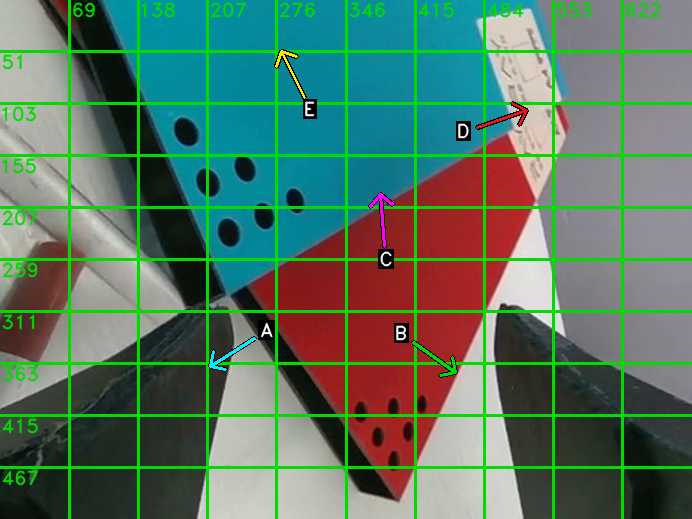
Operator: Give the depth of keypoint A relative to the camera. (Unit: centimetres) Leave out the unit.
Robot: 13.8
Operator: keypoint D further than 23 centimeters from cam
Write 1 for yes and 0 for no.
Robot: 1
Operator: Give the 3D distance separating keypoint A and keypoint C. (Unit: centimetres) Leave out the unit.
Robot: 12.0
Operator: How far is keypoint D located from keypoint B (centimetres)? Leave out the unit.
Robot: 14.9
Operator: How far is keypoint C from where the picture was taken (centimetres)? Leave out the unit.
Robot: 24.1
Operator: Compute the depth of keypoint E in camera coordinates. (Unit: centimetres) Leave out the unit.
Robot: 21.1
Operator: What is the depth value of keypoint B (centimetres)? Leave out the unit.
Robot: 31.0
